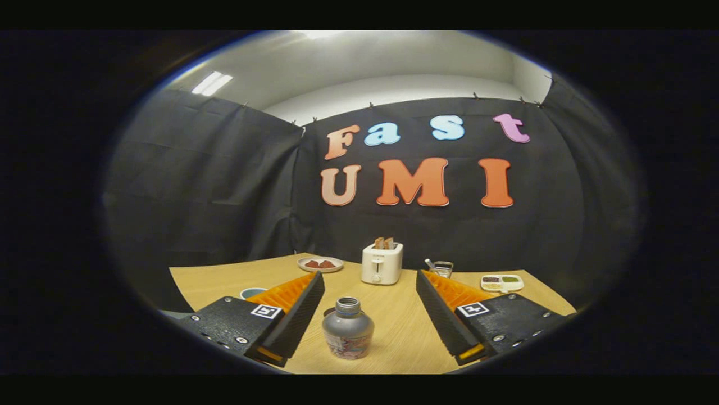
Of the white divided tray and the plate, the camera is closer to the white divided tray.
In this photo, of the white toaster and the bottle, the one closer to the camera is the bottle.
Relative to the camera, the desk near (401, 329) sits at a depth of 30.6 centimeters.
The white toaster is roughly 13.7 centimeters across.
